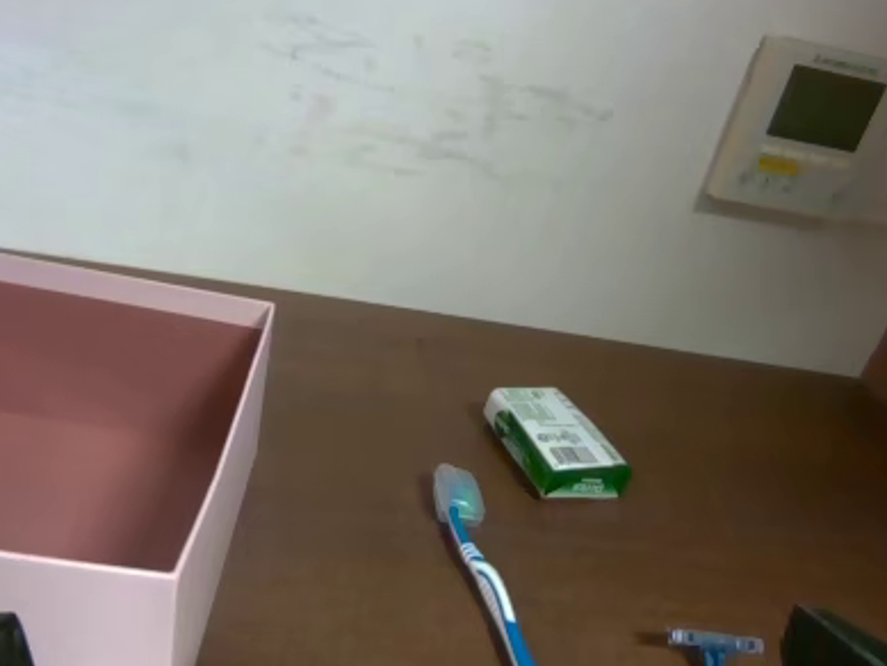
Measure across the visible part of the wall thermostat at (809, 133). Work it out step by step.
Actual size ≈ 12.5 cm
Edge pixels: (791, 211), (829, 49)
Apparent size = √((829 - 791)² + (211 - 49)²) = 166 px
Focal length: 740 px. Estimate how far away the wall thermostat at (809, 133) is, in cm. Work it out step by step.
Distance = focal length · actual size / apparent size = 740 · 12.5 / 166 = 55.7 cm
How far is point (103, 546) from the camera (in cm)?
33.0
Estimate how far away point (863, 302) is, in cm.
67.5
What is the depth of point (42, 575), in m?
0.210
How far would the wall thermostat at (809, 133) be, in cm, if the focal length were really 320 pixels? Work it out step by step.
Distance = focal length · actual size / apparent size = 320 · 12.5 / 166 = 24.1 cm
